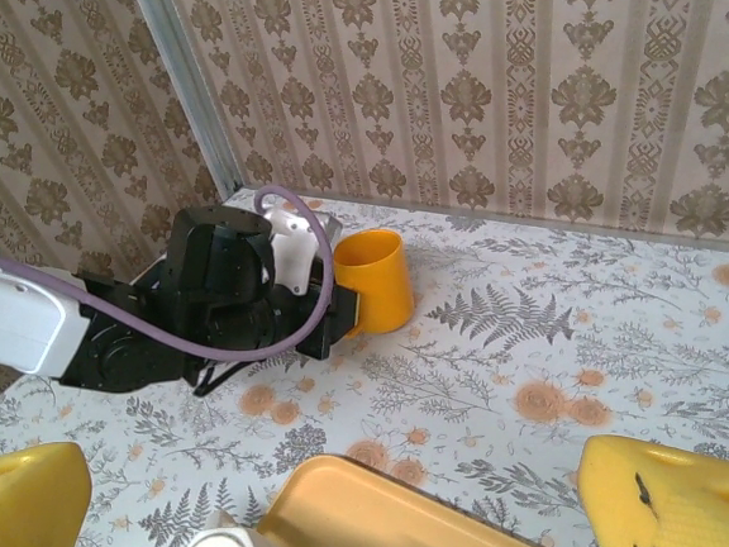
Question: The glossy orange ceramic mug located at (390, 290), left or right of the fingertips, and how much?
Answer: 6.8 centimetres to the right.

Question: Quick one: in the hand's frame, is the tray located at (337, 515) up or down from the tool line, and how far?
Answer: 29.5 centimetres down.

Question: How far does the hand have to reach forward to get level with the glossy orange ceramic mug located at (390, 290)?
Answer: 39.7 centimetres.

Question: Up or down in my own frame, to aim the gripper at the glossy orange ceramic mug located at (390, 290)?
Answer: Down.

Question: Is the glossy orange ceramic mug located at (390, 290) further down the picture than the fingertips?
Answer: No.

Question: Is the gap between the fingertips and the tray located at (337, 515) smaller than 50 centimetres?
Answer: Yes.

